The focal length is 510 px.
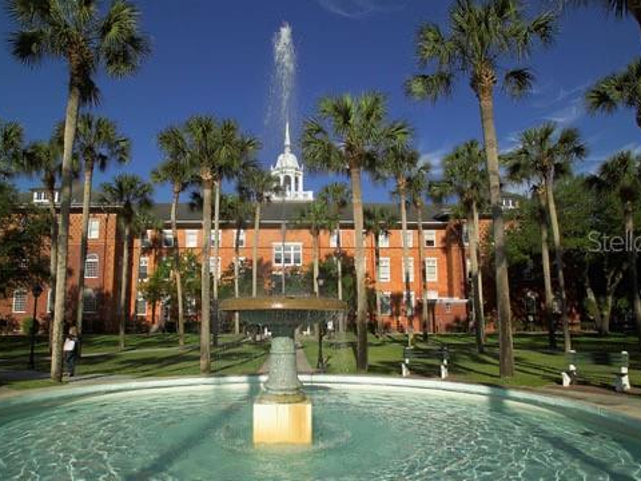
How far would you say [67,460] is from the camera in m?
6.47

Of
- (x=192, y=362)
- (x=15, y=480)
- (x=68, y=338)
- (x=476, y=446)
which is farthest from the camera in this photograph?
(x=192, y=362)

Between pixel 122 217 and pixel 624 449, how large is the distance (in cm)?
3401

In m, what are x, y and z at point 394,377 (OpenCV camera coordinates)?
(2.10, 3.92, 14.90)

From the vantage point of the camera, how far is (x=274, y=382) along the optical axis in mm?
8195

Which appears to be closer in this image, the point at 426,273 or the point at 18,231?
the point at 18,231

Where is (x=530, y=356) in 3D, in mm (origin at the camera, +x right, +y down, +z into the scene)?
(9703, 5359, 24565)

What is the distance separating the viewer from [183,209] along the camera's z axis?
56.3 m

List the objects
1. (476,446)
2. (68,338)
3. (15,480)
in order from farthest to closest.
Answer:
(68,338), (476,446), (15,480)

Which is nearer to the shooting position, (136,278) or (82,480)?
(82,480)

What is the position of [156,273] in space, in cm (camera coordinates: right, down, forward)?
(-1376, 275, 4238)

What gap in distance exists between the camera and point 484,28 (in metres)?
16.0

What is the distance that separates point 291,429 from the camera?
7.67 metres

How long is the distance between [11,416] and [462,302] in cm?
4557

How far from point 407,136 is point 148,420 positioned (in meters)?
14.4

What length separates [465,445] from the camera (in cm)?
751

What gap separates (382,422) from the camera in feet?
30.0

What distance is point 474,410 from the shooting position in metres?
10.6

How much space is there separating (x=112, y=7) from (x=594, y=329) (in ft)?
171

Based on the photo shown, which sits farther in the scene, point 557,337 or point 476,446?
point 557,337

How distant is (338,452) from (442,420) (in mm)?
3109

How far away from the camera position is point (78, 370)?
18354 millimetres

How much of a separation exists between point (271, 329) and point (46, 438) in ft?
12.7
